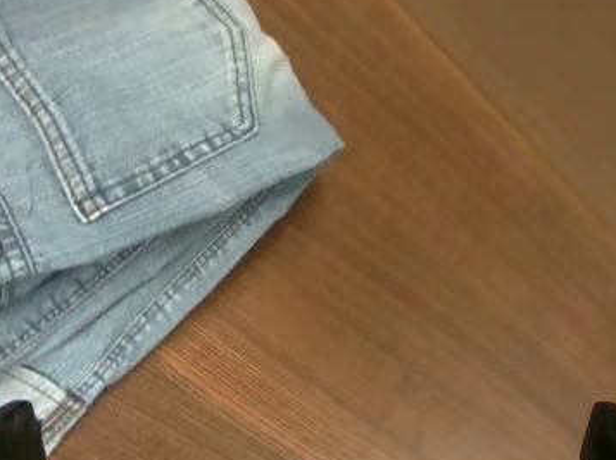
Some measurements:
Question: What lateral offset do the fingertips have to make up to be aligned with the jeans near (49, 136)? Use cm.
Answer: 12.6 centimetres left.

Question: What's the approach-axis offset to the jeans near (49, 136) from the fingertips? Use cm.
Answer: About 18.4 centimetres.

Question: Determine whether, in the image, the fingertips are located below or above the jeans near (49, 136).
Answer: Below.

